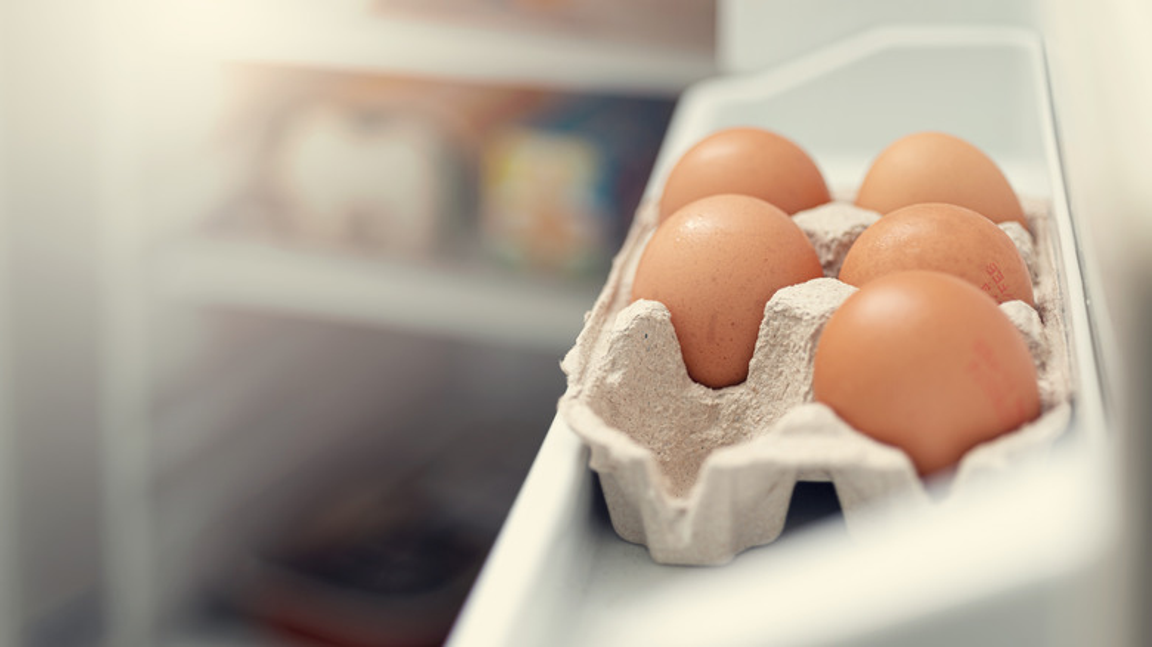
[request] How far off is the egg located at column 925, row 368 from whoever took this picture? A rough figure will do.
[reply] about 13 in
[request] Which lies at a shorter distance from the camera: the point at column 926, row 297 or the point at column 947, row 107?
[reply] the point at column 926, row 297
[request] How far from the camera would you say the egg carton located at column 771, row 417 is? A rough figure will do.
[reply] about 15 in
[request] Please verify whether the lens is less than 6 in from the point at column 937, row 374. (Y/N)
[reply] N
